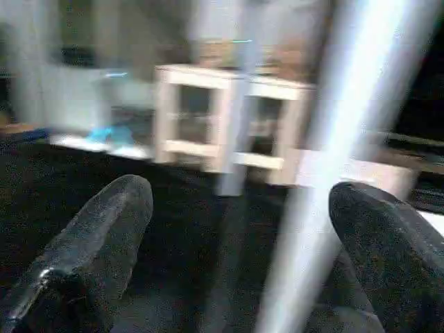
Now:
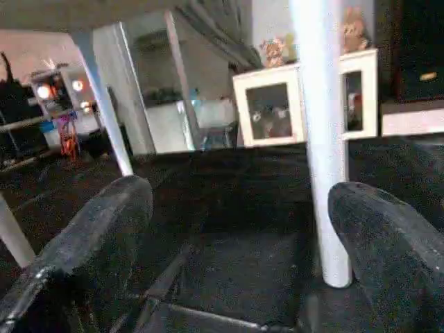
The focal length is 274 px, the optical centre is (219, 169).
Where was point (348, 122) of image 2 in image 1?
[265, 147]
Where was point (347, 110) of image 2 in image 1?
[267, 135]
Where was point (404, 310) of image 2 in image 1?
on the gripper
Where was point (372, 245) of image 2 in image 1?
on the gripper
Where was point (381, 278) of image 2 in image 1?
on the gripper
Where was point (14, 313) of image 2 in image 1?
on the gripper
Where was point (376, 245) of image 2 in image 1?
on the gripper
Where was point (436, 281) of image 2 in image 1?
on the gripper
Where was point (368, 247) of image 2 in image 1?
on the gripper
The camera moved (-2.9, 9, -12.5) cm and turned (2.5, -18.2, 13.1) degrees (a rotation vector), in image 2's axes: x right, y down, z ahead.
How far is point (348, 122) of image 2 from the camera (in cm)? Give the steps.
In image 1: (265, 147)
Lens distortion: small
Without the rotation = (265, 147) rotated by (-2.5, 18.2, -13.1) degrees = (356, 136)
Parallax in y = 136 - 122 = 14 px
Pixels from centre = 136 - 169 = -33 px
Depth = (focal length * move down - pixels from centre * move ahead) / parallax = (274 * 9 - (-33) * (-12.5)) / 14 = (2466 - 412.5) / 14 = 2053.5 / 14 = 146.7 cm
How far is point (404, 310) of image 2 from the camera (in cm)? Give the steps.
In image 1: it moves with the camera, so can't triangulate
Depth by eye ~ 6.2 cm
